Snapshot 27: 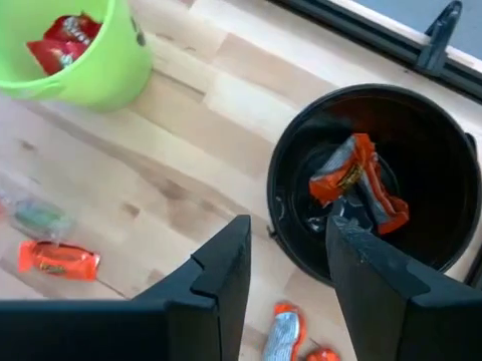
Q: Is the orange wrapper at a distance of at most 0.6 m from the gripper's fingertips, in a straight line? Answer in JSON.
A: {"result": true}
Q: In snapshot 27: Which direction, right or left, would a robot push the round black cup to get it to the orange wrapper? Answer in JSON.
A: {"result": "left"}
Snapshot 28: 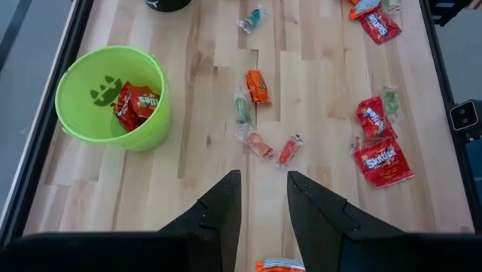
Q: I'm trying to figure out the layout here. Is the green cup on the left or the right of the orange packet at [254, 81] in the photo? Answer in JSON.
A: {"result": "left"}
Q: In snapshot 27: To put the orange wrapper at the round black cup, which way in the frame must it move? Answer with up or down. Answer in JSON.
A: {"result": "up"}
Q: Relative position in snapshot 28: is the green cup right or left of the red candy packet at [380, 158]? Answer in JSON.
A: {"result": "left"}
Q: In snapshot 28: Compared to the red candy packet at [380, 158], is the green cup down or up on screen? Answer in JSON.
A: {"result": "up"}
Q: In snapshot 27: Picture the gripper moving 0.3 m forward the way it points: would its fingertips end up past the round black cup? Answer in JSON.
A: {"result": true}
